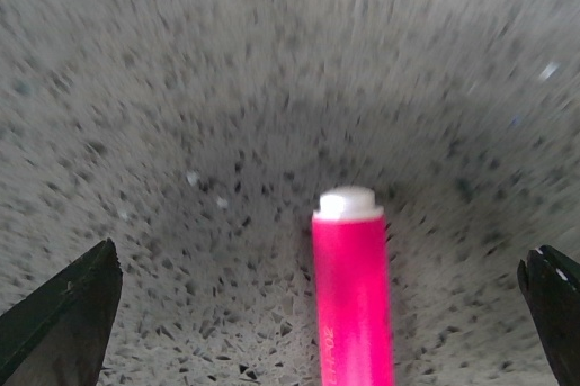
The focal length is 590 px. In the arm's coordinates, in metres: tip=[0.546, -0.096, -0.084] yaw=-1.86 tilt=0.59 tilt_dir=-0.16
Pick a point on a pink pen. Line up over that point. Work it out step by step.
Pink pen: pixel (353, 311)
Spot straight below the gripper: (316, 242)
Error right in the image ≈ 0.007 m
Error up in the image ≈ -0.017 m
Image right, in the arm's axes = (cos(yaw), sin(yaw)) = (cos(-1.86), sin(-1.86)) = (-0.285, -0.958)
Image up, in the arm's axes = (-sin(yaw), cos(yaw)) = (0.958, -0.285)
Move = error right × image right + error up × image up = 0.007 × (-0.285, -0.958) + (-0.017) × (0.958, -0.285) = (-0.018, -0.002) m
Goal = tip + move = (0.546, -0.096) + (-0.018, -0.002) = (0.528, -0.098) m
Length of the move = √((-0.018)² + (-0.002)²) = 0.018 m
Already lined up (within 0.02 m)? 0.018 < 0.02, so yes
